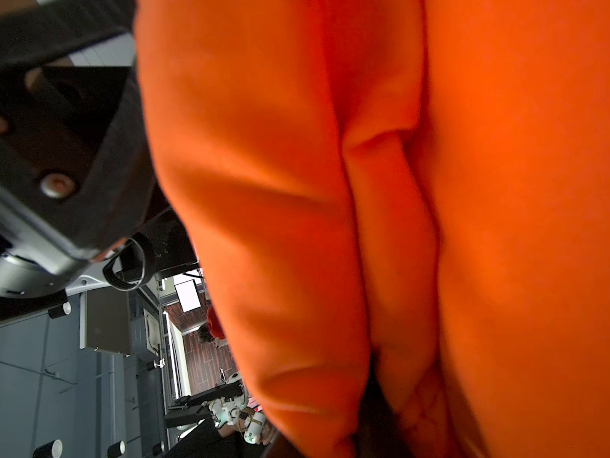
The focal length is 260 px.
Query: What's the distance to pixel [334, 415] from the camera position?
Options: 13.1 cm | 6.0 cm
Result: 6.0 cm
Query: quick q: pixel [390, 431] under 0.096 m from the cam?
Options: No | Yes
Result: Yes
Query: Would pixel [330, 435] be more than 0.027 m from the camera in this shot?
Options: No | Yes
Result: Yes
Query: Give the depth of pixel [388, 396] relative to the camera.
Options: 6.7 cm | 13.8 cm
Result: 6.7 cm
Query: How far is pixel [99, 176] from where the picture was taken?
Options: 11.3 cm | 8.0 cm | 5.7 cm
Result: 8.0 cm
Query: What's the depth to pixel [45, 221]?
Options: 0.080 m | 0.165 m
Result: 0.080 m
